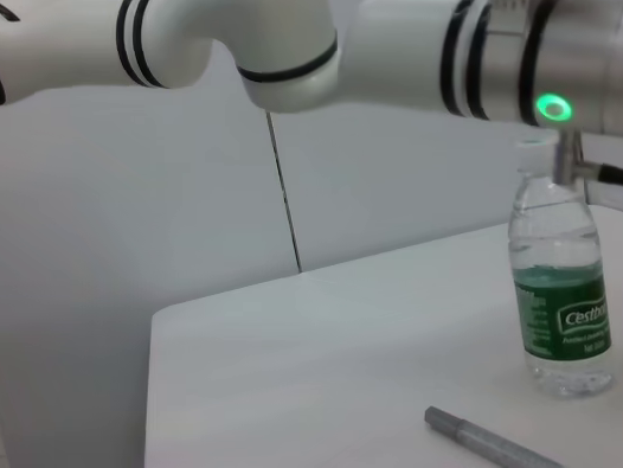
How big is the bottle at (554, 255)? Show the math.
Physical size ~ 17.6 cm
Endpoints: (541, 141), (572, 397)
Size in pixels = sqrt((572 - 541)**2 + (397 - 141)**2) = 258 px
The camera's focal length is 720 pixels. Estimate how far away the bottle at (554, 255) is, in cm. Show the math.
Depth = focal length * physical size / size in pixels = 720 * 17.6 / 258 = 49.1 cm
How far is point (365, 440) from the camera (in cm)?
49.1
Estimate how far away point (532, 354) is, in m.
0.51
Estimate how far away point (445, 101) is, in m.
0.38
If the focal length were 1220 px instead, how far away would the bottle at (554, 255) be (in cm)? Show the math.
Depth = focal length * physical size / size in pixels = 1220 * 17.6 / 258 = 83.2 cm
